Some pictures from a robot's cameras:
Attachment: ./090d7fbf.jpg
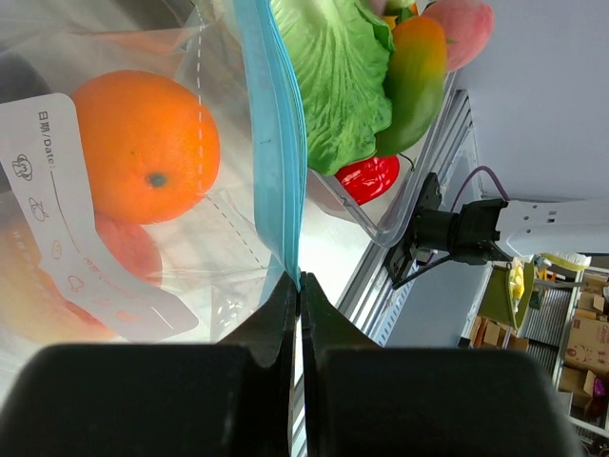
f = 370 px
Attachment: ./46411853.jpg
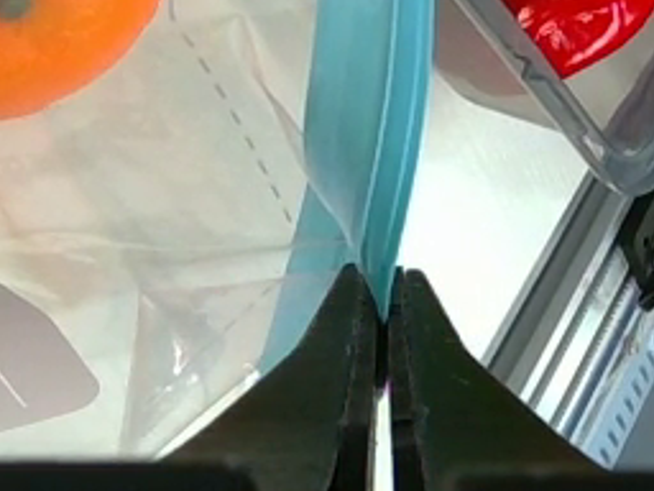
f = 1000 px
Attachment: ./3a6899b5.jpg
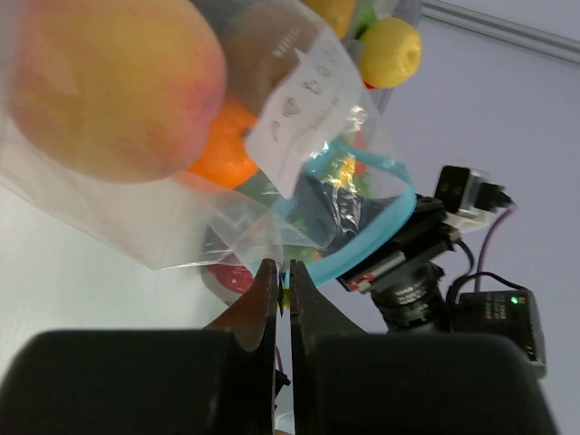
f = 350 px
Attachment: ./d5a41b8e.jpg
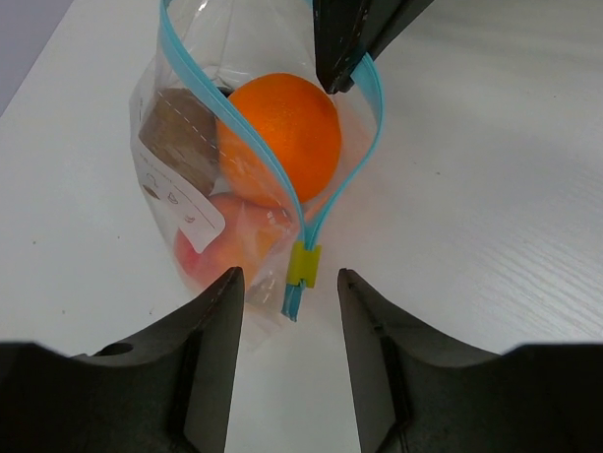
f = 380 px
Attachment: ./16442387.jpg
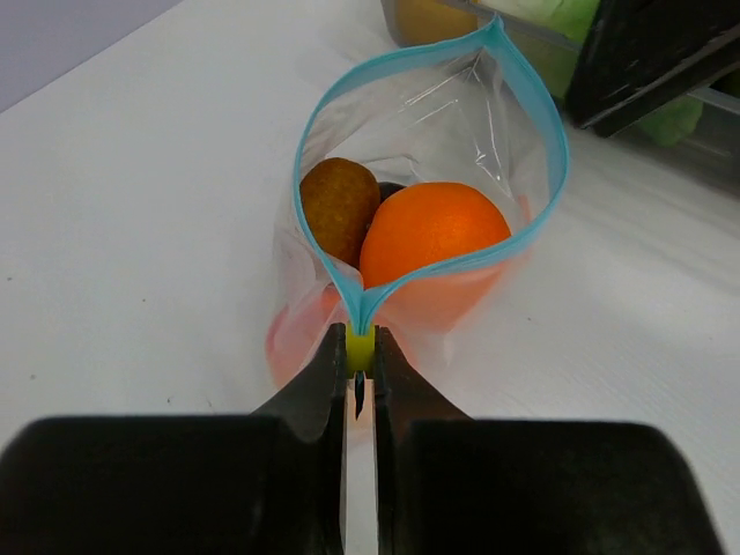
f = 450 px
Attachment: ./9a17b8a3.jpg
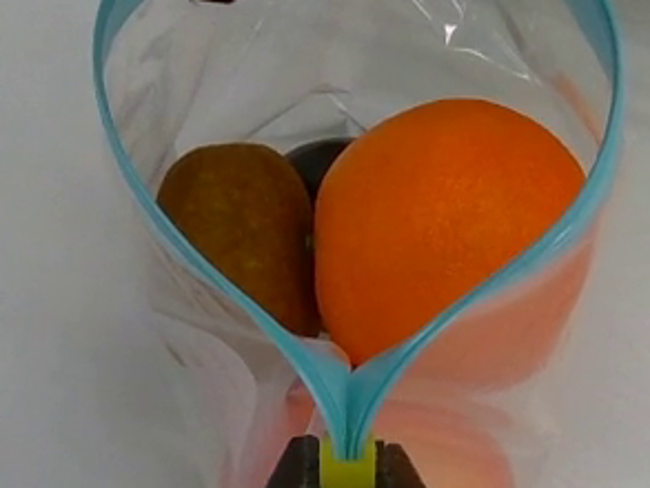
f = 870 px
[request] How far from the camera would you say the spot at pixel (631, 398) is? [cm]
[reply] 29.1 cm.
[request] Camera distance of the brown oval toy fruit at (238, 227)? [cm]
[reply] 22.5 cm.
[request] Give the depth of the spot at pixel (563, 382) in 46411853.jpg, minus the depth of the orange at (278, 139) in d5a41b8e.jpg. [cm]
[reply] 33.5 cm.
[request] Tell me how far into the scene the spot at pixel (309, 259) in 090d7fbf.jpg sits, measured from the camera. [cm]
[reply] 41.7 cm.
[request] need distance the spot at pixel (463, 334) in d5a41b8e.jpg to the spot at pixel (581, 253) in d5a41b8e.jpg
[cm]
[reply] 7.7 cm.
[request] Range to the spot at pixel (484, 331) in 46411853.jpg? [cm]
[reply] 46.5 cm.
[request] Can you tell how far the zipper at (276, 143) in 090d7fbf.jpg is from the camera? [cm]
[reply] 13.9 cm.
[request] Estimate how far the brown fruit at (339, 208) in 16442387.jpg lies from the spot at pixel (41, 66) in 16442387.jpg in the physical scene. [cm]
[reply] 40.3 cm.
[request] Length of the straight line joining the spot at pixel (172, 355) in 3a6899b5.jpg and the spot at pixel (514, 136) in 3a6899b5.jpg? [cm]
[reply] 85.0 cm.
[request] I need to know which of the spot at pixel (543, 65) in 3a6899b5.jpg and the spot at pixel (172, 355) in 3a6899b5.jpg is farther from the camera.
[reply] The spot at pixel (543, 65) in 3a6899b5.jpg.
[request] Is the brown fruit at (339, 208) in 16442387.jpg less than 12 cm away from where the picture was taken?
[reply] No.
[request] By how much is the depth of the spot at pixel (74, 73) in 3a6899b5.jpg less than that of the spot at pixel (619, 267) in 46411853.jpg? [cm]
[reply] 39.2 cm.
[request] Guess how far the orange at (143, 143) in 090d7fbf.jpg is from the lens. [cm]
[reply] 17.6 cm.
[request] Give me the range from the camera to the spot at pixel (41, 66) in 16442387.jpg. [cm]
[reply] 43.1 cm.
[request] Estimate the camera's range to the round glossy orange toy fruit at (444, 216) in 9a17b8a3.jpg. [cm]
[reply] 20.9 cm.
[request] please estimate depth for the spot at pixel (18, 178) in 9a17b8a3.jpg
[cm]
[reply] 37.2 cm.
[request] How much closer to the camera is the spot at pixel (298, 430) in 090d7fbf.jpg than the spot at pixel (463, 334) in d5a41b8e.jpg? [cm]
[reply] 14.1 cm.
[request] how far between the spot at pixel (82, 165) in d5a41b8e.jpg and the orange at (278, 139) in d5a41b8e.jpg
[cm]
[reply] 28.9 cm.
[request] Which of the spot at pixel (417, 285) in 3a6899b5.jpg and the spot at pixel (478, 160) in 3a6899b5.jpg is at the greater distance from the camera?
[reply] The spot at pixel (478, 160) in 3a6899b5.jpg.
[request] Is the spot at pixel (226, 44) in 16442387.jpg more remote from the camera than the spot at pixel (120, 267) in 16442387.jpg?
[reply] Yes.
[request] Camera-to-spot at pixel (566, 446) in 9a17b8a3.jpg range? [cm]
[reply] 28.6 cm.
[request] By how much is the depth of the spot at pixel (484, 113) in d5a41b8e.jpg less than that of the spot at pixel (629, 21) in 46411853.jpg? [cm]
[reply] 11.5 cm.
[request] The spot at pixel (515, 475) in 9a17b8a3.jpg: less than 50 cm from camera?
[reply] Yes.
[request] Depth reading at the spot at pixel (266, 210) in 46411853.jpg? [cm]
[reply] 32.4 cm.
